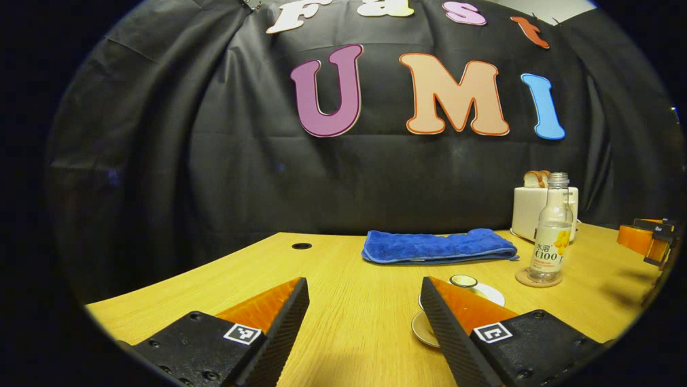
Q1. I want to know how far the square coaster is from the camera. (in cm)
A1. no square coaster in this image

Q2. Let me know the depth of the wooden table at 350,280. (in cm)
A2. 33

Q3. What's the depth to the folded blue towel? (in cm)
A3. 38

Q4. Find a coaster. Give the pixel, then the depth in cm.
A4. 536,279, 21 centimetres

